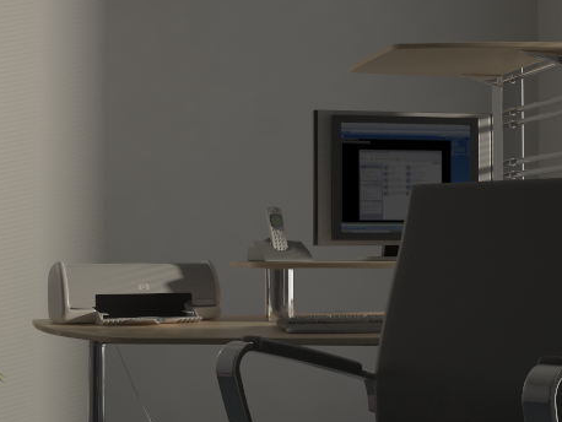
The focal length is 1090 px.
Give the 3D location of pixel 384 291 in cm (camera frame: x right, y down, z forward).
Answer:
(45, 35, 471)

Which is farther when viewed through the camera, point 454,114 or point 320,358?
point 454,114

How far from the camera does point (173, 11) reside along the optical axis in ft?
14.8

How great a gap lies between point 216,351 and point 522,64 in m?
1.97

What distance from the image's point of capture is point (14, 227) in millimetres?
4343

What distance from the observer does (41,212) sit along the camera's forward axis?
4371 millimetres

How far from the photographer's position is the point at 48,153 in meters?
4.39

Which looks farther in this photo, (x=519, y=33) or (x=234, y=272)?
(x=519, y=33)

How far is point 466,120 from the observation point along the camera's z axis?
3.06 meters

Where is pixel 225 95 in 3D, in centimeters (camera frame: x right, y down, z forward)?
(-23, -48, 457)

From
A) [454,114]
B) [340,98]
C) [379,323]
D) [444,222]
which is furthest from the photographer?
[340,98]

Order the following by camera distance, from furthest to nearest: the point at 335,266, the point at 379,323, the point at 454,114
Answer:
the point at 454,114 → the point at 335,266 → the point at 379,323

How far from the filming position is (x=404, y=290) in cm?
195

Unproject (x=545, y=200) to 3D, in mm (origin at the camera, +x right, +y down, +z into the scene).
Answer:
(448, -18, 1828)

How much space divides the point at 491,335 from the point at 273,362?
284 cm

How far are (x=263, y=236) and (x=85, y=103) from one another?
35.7 inches

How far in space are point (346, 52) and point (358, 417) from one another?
1.58 meters

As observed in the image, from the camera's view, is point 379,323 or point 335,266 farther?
point 335,266

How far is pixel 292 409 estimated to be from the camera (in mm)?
4592

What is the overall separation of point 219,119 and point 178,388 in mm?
1123

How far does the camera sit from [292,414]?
4.59 m

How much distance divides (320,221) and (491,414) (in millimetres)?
1284

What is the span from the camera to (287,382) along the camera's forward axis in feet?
15.1
